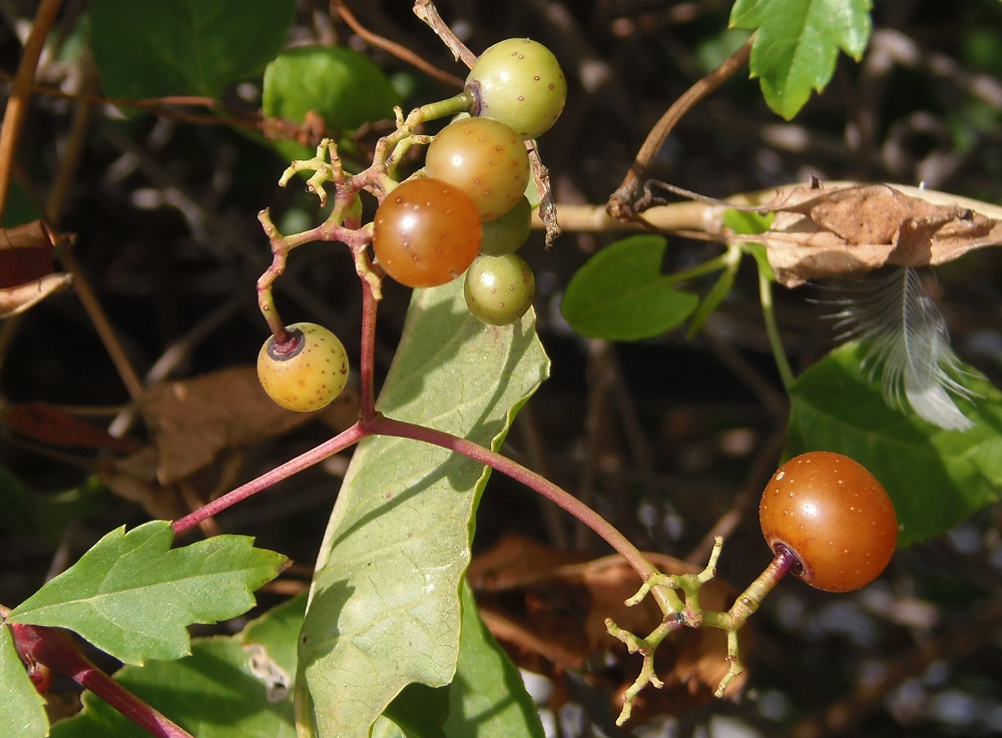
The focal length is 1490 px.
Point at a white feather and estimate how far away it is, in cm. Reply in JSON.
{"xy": [908, 347], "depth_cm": 10.3}
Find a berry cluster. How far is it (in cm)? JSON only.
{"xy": [429, 212], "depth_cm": 7.6}
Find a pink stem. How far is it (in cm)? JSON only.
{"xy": [525, 480], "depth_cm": 8.7}
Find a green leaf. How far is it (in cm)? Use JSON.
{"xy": [151, 591], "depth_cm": 8.8}
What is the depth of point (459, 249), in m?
0.077
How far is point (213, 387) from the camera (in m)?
0.112
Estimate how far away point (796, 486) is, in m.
0.086
